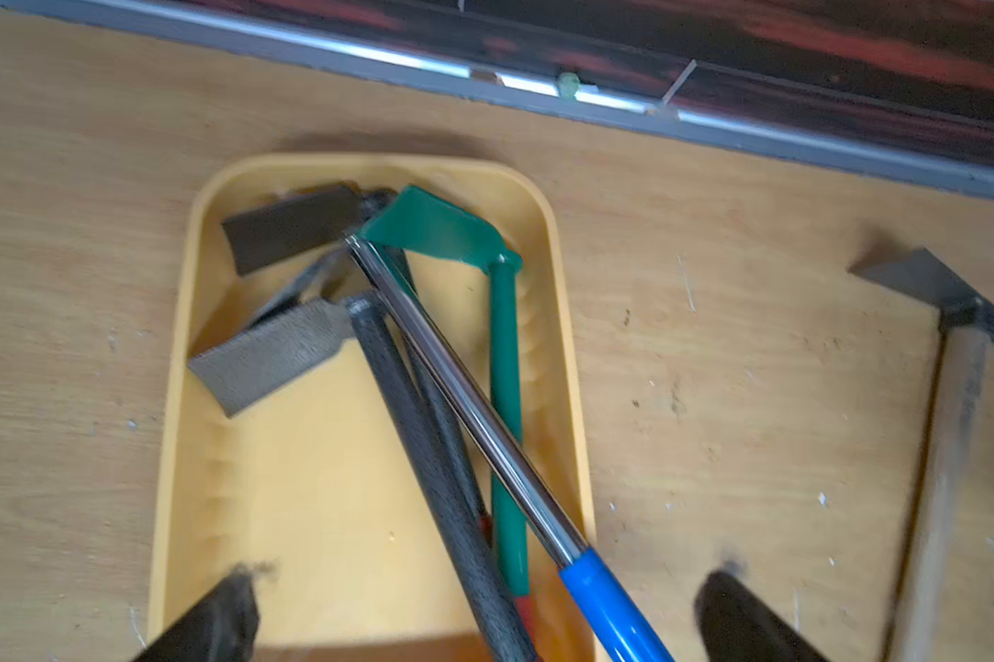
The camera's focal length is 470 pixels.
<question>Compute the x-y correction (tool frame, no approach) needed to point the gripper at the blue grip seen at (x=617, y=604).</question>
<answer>Slide 8.2 centimetres to the right and 15.5 centimetres down.</answer>
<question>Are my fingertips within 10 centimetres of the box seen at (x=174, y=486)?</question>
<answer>No.</answer>
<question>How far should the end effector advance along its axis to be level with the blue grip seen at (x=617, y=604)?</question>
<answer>Something like 10.5 centimetres.</answer>
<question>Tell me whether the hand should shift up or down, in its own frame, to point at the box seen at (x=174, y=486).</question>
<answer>To aim directly at the box seen at (x=174, y=486), the end effector must shift, in its own frame, down.</answer>
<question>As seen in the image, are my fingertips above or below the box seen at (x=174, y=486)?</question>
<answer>In the image, the fingertips are below the box seen at (x=174, y=486).</answer>
